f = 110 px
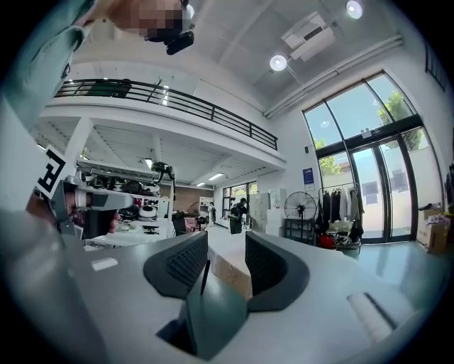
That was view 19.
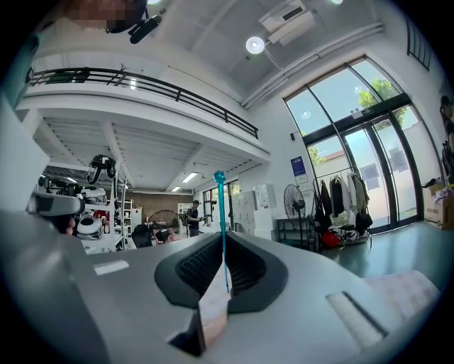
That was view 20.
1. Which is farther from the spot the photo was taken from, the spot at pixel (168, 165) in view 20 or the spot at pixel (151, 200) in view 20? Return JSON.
{"result": "spot at pixel (151, 200) in view 20"}
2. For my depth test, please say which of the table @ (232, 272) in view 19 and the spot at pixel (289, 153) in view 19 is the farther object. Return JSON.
{"result": "spot at pixel (289, 153) in view 19"}
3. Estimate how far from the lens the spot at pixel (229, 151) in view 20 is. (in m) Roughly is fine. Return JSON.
{"result_m": 2.3}
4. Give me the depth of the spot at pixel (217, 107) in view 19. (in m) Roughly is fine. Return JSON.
{"result_m": 2.6}
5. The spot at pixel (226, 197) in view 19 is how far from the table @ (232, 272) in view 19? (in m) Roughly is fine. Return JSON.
{"result_m": 6.3}
